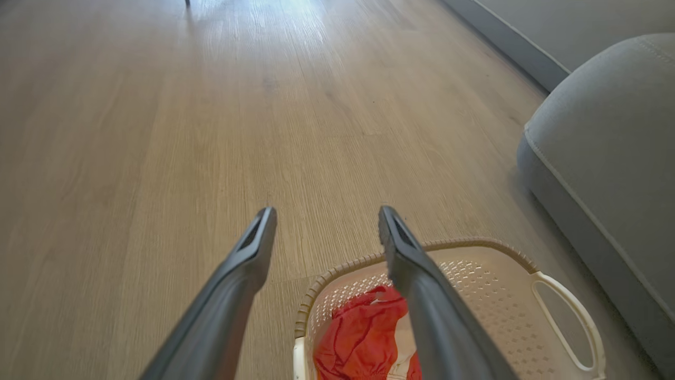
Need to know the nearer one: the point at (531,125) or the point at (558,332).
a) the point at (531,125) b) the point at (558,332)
b)
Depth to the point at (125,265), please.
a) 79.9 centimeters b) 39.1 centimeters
b)
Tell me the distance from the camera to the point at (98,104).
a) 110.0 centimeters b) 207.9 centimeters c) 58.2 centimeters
c)
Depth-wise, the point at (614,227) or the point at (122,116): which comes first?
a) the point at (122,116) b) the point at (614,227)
b)
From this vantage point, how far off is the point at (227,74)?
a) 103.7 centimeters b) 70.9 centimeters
b)
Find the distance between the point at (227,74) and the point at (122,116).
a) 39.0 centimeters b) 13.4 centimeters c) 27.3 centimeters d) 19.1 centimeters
c)
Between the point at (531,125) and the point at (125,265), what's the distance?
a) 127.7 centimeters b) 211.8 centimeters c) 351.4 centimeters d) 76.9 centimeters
d)
